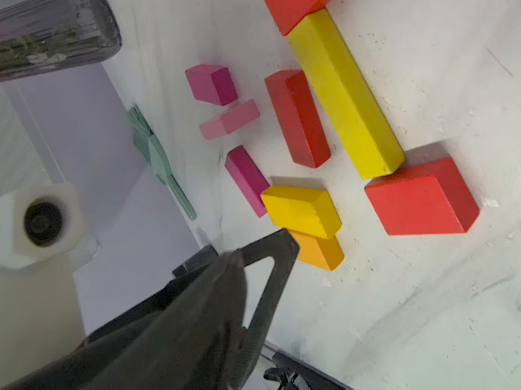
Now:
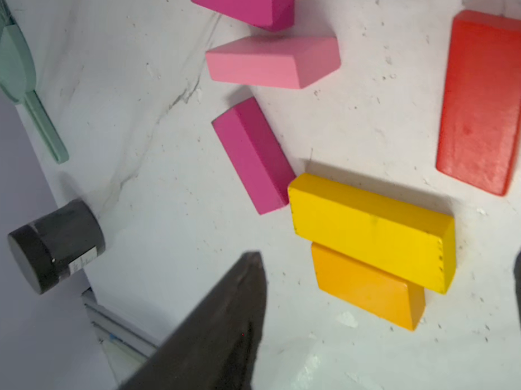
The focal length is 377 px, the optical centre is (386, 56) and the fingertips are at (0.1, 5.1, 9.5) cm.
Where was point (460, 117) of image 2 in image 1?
[287, 129]
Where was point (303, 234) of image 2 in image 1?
[276, 223]
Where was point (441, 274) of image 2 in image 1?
[321, 225]
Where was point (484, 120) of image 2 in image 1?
[293, 128]
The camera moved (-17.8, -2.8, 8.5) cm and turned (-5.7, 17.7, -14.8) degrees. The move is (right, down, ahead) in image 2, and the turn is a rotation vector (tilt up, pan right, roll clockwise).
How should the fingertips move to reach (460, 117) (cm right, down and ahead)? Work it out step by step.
Match in image 1: (287, 129)
Lens distortion: small
With the camera's turn undone = (287, 129) rotated by (5.7, -17.7, 14.8) degrees = (136, 51)
Parallax in x = 136 - 460 = -324 px
Pixels from centre = 136 - 386 = -250 px
Depth = (focal length · move right - pixels from centre · move ahead) / parallax = (377 · (-17.8) - (-250) · 8.5) / (-324) = (-6710.6 - (-2125)) / (-324) = -4585.6 / (-324) = 14.2 cm
Right of the camera ≈ 2.8 cm
Down from the camera ≈ 2.1 cm
From the fingertips = (right, down, depth) - fingertips = (2.8, 2.1, 14.2) - (0.1, 5.1, 9.5) = (2.7, -3.0, 4.7) cm
Would closing now pinch that exact spot? no
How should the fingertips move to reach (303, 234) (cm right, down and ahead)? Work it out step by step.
Match in image 1: (276, 223)
Lens distortion: small
With the camera's turn undone = (276, 223) rotated by (5.7, -17.7, 14.8) degrees = (98, 151)
Parallax in x = 98 - 303 = -205 px
Pixels from centre = 98 - 386 = -288 px
Depth = (focal length · move right - pixels from centre · move ahead) / parallax = (377 · (-17.8) - (-288) · 8.5) / (-205) = (-6710.6 - (-2448)) / (-205) = -4262.6 / (-205) = 20.8 cm
Right of the camera ≈ -4.6 cm
Down from the camera ≈ 9.1 cm
From the fingertips = (right, down, depth) - fingertips = (-4.6, 9.1, 20.8) - (0.1, 5.1, 9.5) = (-4.7, 4.0, 11.3) cm
Would closing now pinch that exact spot? no
